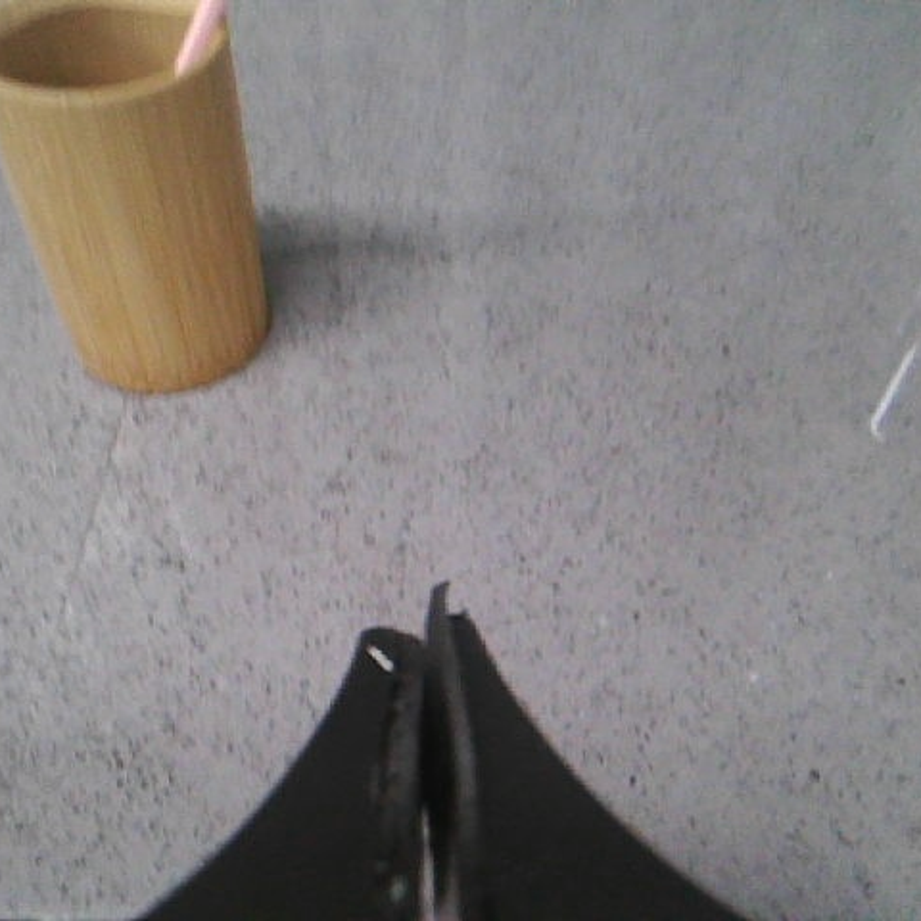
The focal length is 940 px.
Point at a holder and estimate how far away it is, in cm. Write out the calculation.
Pixel: (131, 202)
Endpoints: (16, 205), (248, 172)
Size in pixels = √((248 - 16)² + (205 - 172)²) = 234 px
Actual size ≈ 7.6 cm
Distance from the camera = focal length · actual size / size in pixels = 940 · 7.6 / 234 = 30.5 cm
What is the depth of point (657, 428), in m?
0.36
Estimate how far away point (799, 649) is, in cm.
30.0
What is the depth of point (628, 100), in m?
0.50
